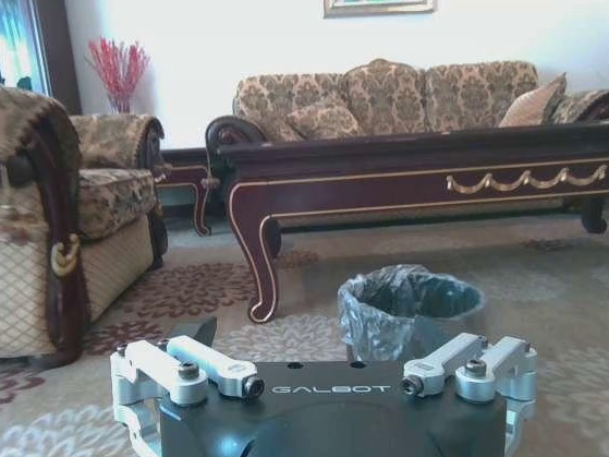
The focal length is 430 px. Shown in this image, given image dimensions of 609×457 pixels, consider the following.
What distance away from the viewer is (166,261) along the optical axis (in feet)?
6.48

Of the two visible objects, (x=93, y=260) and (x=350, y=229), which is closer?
(x=93, y=260)

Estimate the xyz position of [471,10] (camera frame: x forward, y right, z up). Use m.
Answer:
(3.068, 1.190, 1.558)

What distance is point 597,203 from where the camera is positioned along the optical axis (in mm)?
1898

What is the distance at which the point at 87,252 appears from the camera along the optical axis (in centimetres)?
118.3

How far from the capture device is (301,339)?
1.13 meters

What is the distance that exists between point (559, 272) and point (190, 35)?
8.927 feet

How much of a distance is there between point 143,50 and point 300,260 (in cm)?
210.8

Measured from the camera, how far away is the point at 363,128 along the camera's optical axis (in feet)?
9.17

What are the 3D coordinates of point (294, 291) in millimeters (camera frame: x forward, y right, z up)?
(1486, -34, -218)

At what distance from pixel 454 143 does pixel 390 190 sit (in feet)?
0.69

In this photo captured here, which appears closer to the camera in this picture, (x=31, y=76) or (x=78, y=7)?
(x=31, y=76)

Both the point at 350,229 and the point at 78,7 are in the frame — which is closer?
the point at 350,229

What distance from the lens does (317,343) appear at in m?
1.10

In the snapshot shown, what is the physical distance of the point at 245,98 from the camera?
9.203 feet

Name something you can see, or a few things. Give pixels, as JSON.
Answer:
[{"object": "trash bin", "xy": [402, 310]}]

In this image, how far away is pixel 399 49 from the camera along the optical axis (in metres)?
3.10

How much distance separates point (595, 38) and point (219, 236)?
9.978 feet
